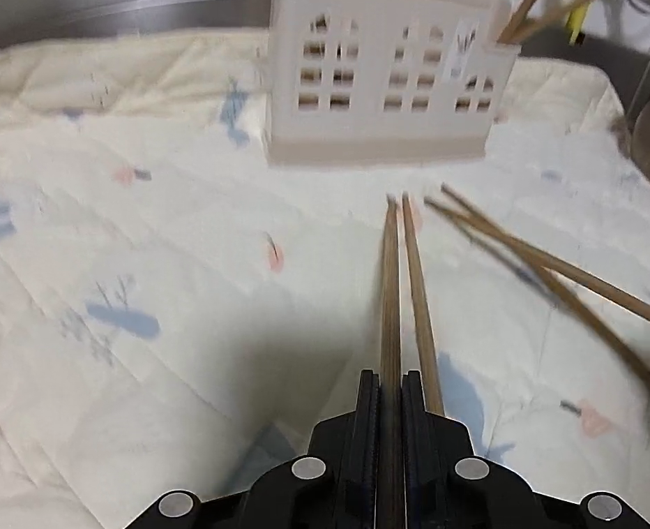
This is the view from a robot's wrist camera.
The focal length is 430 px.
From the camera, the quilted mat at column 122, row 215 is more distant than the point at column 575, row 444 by nine centimetres.
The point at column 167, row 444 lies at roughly seventeen centimetres from the camera.
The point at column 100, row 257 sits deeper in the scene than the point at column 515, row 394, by five centimetres.
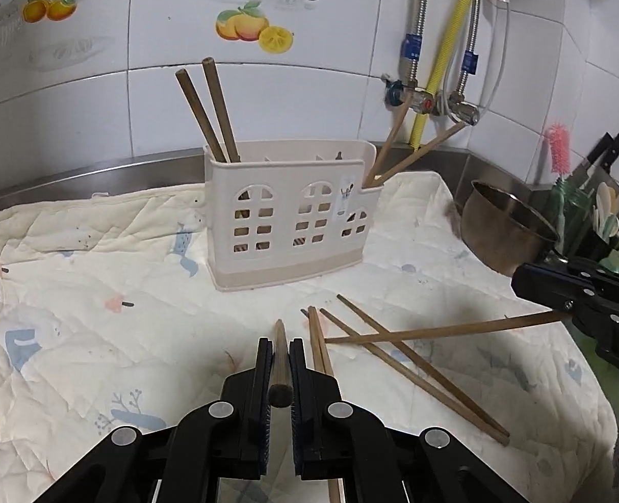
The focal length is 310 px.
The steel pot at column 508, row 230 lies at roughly forty centimetres from the camera.
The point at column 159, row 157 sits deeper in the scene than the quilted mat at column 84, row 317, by seven centimetres.
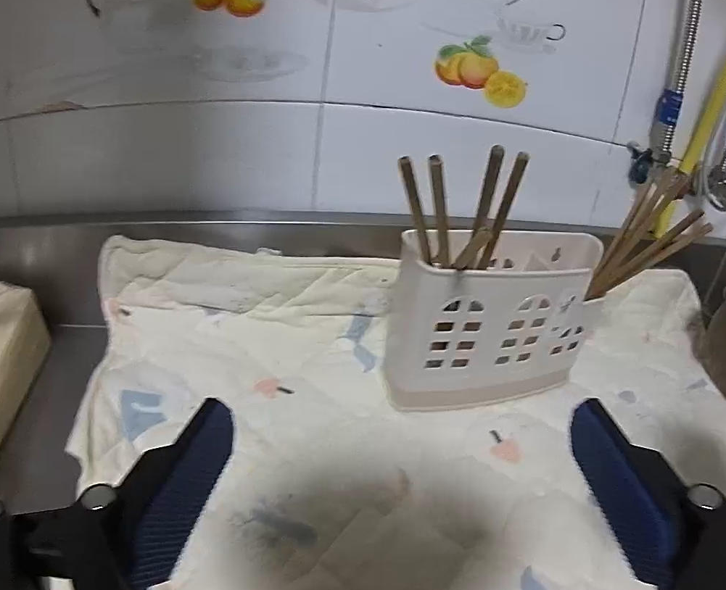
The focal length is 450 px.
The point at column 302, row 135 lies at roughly thirty-nine centimetres from the camera.
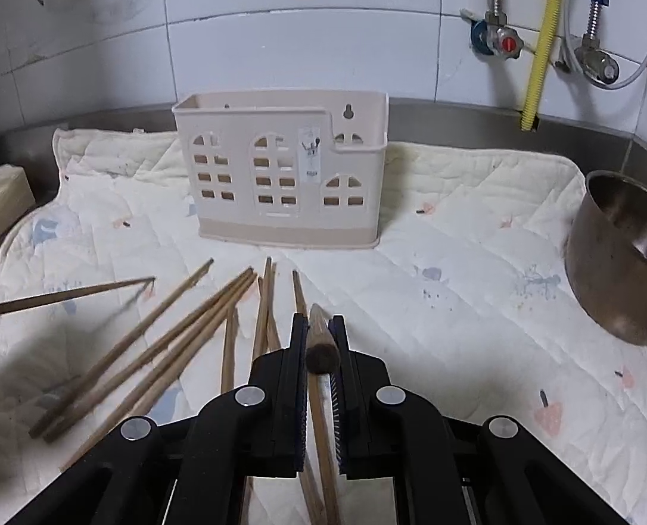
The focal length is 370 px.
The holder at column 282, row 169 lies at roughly thirty-one centimetres from the camera.
